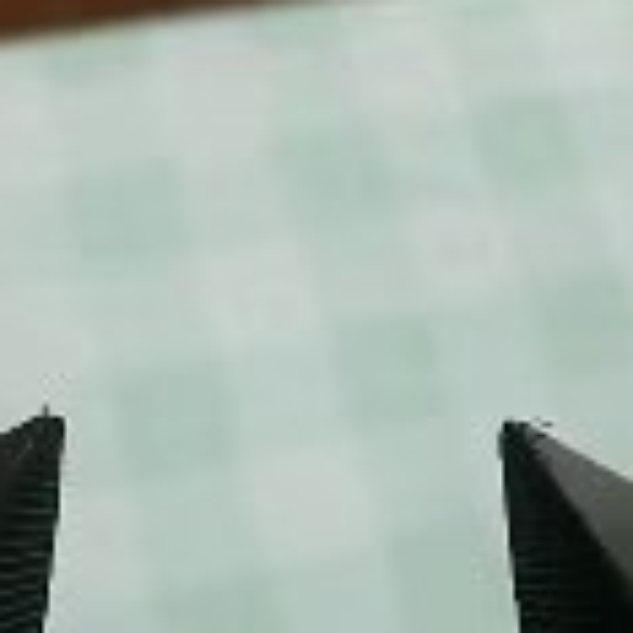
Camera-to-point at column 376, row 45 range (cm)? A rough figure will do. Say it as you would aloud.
Fifty-one centimetres.
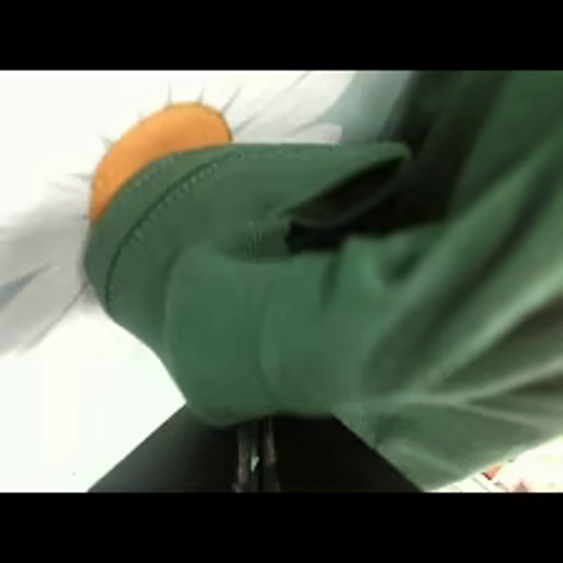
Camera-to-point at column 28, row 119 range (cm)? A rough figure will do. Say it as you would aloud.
Ten centimetres.
